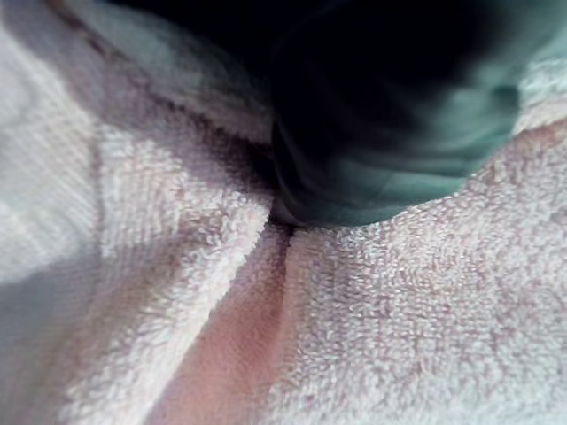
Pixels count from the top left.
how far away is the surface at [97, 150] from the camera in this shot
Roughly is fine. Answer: About 0.08m
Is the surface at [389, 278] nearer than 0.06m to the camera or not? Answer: No
